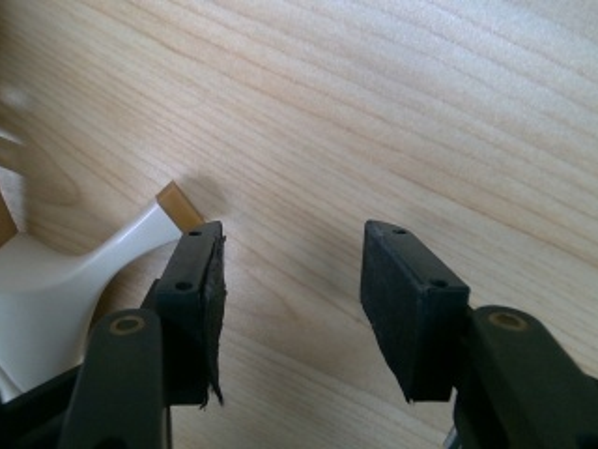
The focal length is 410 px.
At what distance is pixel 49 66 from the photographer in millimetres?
121

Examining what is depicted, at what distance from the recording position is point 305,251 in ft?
0.417

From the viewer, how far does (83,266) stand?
10.6 centimetres

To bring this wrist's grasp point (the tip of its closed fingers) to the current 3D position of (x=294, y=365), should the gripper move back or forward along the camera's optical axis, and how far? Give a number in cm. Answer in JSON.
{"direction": "forward", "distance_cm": 2.0}

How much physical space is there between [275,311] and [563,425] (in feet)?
0.291

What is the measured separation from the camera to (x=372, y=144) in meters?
0.122

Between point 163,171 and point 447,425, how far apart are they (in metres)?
0.122

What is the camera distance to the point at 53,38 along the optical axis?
11.9 centimetres

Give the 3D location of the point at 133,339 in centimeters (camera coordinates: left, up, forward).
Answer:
(2.6, -1.8, 6.3)

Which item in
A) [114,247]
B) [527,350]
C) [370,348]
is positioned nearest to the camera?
[527,350]

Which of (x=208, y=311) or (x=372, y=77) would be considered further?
(x=372, y=77)

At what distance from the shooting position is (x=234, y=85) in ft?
0.394

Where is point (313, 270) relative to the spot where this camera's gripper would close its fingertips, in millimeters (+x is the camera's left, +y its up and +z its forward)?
(-6, -8, 15)

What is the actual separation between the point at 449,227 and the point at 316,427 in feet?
0.256

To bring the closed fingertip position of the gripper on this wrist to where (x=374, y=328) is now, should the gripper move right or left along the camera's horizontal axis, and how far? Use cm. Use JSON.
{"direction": "right", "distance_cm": 1.9}

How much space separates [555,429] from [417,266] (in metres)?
0.033

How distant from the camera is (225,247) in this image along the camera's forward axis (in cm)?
12.7

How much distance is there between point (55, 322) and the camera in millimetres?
99

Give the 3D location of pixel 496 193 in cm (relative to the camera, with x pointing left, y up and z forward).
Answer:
(-5.7, 0.9, 12.3)

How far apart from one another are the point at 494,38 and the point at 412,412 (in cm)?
11.5

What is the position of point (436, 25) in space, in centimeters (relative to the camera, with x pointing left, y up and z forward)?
(-3.8, 5.5, 11.6)

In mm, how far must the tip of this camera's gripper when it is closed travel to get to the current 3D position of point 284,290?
22

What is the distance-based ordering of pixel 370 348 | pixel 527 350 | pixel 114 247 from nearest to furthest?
pixel 527 350 → pixel 114 247 → pixel 370 348

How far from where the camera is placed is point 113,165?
125mm

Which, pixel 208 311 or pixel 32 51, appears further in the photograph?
pixel 32 51

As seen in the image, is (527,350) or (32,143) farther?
(32,143)

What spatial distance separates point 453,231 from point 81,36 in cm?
12.8
